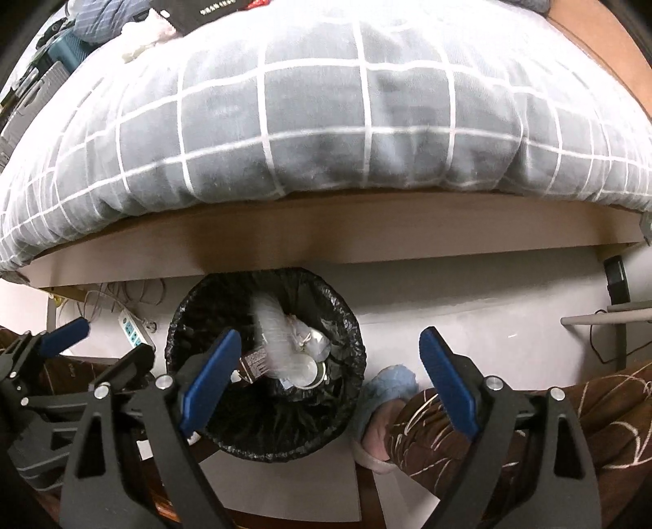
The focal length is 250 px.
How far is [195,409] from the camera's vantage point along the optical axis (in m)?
0.06

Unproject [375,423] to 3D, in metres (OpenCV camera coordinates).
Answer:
(0.078, 0.288, 0.387)

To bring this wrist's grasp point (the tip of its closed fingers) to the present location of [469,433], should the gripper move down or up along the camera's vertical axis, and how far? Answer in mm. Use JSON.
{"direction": "down", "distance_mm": 18}

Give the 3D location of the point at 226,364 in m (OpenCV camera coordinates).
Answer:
(-0.046, 0.043, 0.097)

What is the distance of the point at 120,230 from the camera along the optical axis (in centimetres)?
17.2

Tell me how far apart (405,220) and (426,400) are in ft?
0.80

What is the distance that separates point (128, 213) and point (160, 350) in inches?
23.27

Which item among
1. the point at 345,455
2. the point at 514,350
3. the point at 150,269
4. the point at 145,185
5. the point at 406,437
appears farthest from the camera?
the point at 514,350

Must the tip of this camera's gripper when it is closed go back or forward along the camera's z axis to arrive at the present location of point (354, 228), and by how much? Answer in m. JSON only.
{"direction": "forward", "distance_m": 0.097}

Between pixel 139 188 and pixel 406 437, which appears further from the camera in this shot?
pixel 406 437

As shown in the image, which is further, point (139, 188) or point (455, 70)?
point (139, 188)

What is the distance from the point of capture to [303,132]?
0.341 feet

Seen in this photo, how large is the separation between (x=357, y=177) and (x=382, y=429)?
16.29 inches

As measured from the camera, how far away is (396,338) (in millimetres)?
546

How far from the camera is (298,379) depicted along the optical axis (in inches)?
16.56

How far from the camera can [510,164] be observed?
117 mm

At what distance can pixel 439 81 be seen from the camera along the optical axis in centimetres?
9.2

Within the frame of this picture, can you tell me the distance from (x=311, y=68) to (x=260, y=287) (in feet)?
1.13

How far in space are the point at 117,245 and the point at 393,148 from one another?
0.940 ft

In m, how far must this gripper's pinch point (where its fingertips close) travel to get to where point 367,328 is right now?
0.45

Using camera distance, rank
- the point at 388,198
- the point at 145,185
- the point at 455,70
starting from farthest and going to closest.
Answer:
1. the point at 388,198
2. the point at 145,185
3. the point at 455,70

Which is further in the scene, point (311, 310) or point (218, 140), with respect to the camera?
point (311, 310)

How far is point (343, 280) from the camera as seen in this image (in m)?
0.59

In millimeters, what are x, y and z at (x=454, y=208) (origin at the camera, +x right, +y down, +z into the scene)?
(106, -49, 196)

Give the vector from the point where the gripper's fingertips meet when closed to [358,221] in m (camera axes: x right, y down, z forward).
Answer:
(0.021, -0.074, 0.083)

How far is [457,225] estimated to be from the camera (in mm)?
233

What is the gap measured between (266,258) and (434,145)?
0.23 metres
